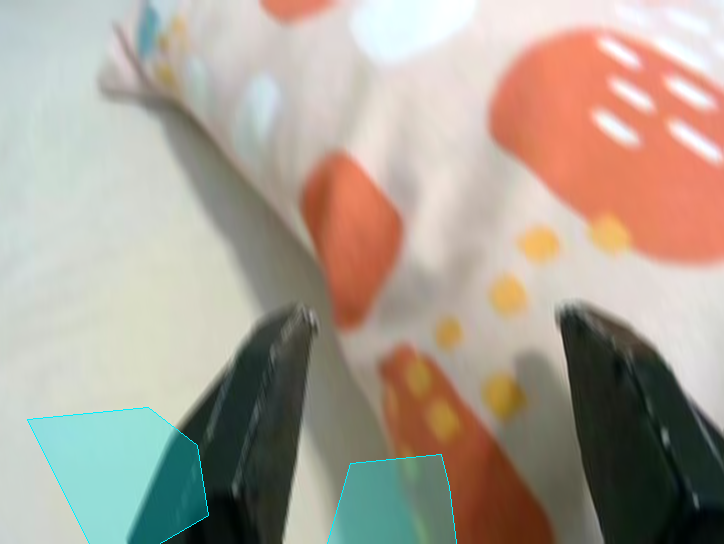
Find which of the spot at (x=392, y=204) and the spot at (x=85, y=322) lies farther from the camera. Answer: spot at (x=85, y=322)
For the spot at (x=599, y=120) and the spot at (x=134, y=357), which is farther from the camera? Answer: spot at (x=134, y=357)
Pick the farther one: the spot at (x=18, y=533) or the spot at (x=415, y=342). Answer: spot at (x=18, y=533)
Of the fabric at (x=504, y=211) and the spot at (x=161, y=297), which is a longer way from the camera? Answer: spot at (x=161, y=297)
